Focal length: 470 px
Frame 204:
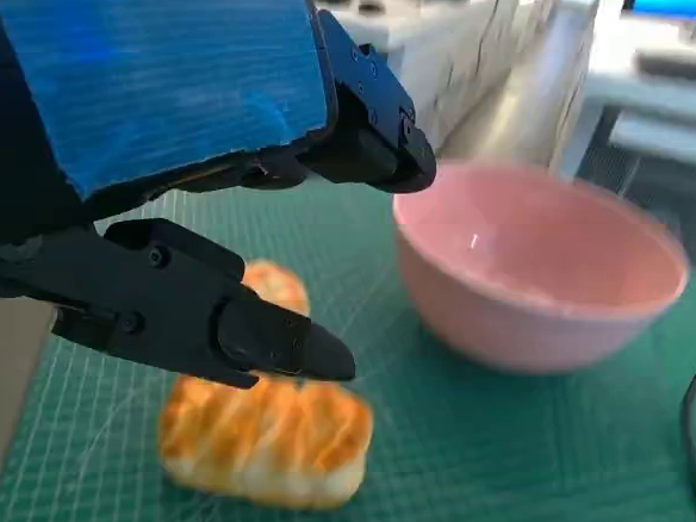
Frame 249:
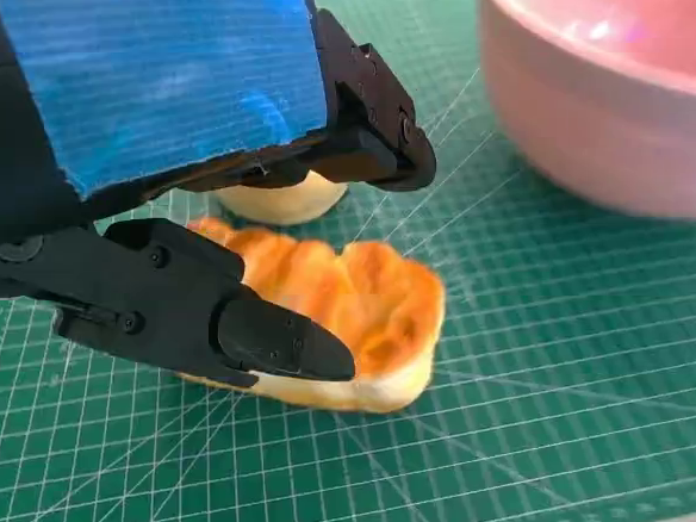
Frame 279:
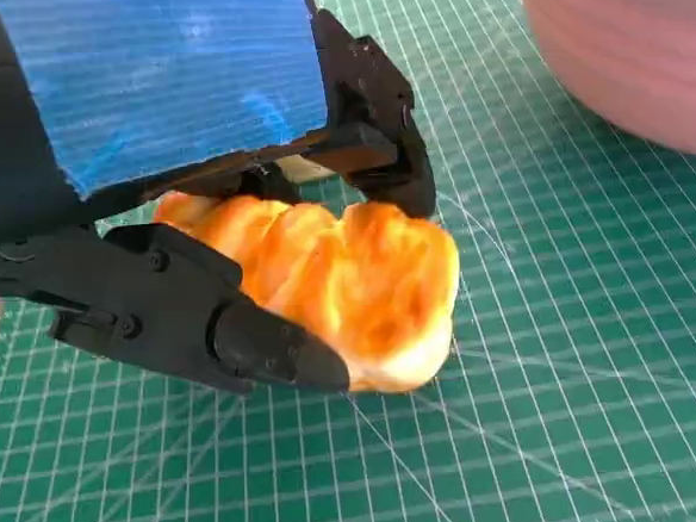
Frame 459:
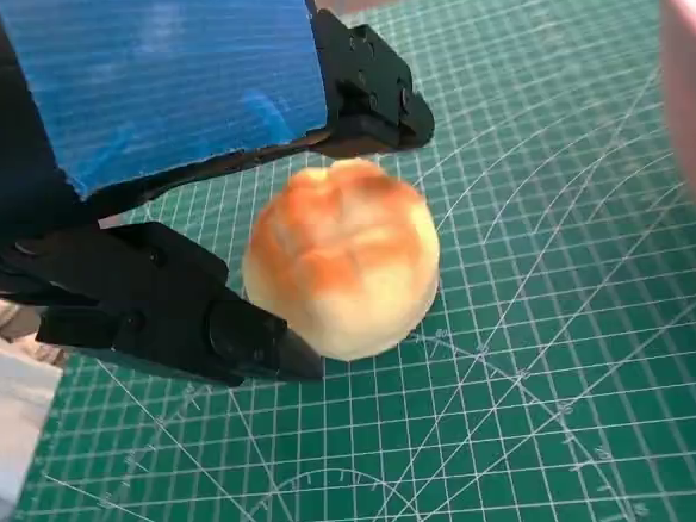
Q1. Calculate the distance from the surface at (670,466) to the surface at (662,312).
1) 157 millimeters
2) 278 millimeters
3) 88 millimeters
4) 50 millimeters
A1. 4) 50 millimeters

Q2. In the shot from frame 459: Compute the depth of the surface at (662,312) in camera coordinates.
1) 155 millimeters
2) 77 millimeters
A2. 1) 155 millimeters

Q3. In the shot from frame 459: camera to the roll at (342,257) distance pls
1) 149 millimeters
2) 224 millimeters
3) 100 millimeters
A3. 1) 149 millimeters

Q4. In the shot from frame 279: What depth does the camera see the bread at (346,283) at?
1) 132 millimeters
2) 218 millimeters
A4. 1) 132 millimeters

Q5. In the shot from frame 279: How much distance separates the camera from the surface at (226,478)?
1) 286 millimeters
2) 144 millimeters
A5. 2) 144 millimeters

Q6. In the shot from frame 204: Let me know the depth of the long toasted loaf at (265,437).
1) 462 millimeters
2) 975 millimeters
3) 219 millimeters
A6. 3) 219 millimeters

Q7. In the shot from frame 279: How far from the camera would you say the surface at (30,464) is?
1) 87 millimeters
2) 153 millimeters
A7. 2) 153 millimeters

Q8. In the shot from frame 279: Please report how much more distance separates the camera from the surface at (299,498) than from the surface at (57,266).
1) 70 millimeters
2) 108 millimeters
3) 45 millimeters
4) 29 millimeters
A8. 1) 70 millimeters

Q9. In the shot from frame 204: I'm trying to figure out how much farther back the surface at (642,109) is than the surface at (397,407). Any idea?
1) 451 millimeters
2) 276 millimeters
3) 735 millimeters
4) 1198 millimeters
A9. 3) 735 millimeters

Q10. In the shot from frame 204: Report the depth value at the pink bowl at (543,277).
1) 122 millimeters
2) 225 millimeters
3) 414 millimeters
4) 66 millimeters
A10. 3) 414 millimeters

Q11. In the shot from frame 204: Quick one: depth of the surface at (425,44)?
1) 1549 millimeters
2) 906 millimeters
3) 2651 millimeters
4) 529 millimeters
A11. 1) 1549 millimeters

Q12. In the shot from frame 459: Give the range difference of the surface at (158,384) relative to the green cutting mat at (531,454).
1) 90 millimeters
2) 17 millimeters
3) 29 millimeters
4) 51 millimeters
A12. 4) 51 millimeters

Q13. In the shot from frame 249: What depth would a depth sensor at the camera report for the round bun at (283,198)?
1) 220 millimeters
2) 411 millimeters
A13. 1) 220 millimeters

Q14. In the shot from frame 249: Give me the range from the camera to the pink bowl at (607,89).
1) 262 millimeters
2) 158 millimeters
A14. 2) 158 millimeters

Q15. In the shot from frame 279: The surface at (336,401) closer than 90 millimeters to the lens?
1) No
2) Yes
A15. 1) No

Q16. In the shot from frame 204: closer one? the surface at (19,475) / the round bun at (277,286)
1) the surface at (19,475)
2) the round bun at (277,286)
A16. 1) the surface at (19,475)

